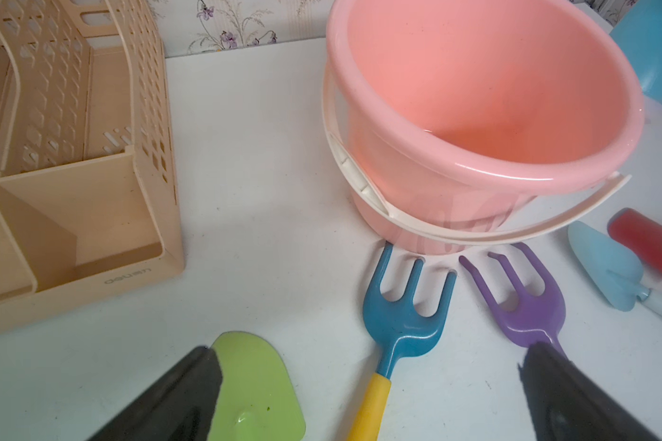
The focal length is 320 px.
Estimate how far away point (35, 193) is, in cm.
22.9
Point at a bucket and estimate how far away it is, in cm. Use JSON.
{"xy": [487, 86], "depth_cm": 32.8}
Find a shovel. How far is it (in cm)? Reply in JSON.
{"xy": [613, 267], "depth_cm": 33.9}
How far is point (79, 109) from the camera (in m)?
0.343
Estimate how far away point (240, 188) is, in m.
0.337
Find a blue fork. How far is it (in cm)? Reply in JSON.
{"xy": [405, 332], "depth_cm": 26.5}
